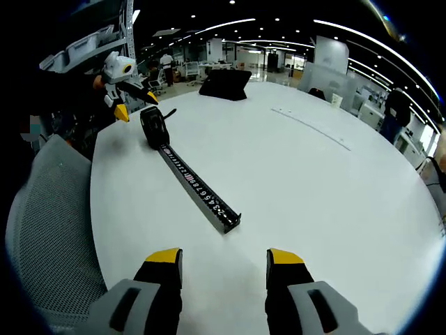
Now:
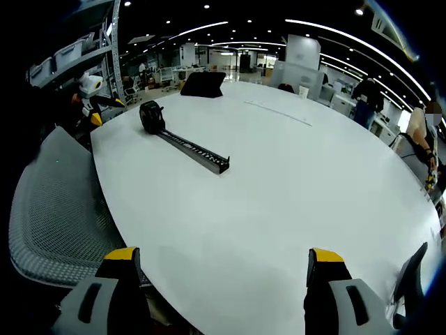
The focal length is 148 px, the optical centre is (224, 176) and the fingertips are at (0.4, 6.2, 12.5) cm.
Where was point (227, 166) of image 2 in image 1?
[236, 223]
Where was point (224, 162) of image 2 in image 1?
[232, 218]
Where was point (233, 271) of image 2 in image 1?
out of view
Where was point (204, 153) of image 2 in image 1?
[208, 197]
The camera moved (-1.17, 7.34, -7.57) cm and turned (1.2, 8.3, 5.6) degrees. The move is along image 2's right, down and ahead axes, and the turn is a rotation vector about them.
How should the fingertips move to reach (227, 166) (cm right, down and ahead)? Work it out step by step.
Same point in image 1: (236, 223)
Lens distortion: small
Without the rotation = (236, 223) rotated by (-1.2, -8.3, -5.6) degrees = (219, 226)
Shift in y = 226 - 166 = 60 px
Pixels from centre = 226 - 176 = 50 px
Depth = (focal length * move down - pixels from centre * move ahead) / shift = (148 * 7.34 - 50 * (-7.57)) / 60 = (1086.32 - (-378.5)) / 60 = 1464.82 / 60 = 24.4 cm
Right of the camera = (x - centre x) * depth / focal length = (227 - 224) * 24.4 / 148 = 0.5 cm
Down from the camera = (y - centre y) * depth / focal length = (166 - 176) * 24.4 / 148 = -1.6 cm
From the fingertips = (right, down, depth) - fingertips = (0.5, -1.6, 24.4) - (0.4, 6.2, 12.5) = (0.1, -7.8, 11.9) cm
If I closed now, would that point be between the fingertips? no
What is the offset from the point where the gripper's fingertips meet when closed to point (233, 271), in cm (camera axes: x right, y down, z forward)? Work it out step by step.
Same point in image 1: out of view, so can't triangulate
Depth by eye ≈ 14.1 cm
Right of the camera ≈ 1.0 cm
Down from the camera ≈ 10.7 cm
From the fingertips = (right, down, depth) - fingertips = (1.0, 10.7, 14.1) - (0.4, 6.2, 12.5) = (0.6, 4.5, 1.6) cm
If I closed now, would that point be between the fingertips? no
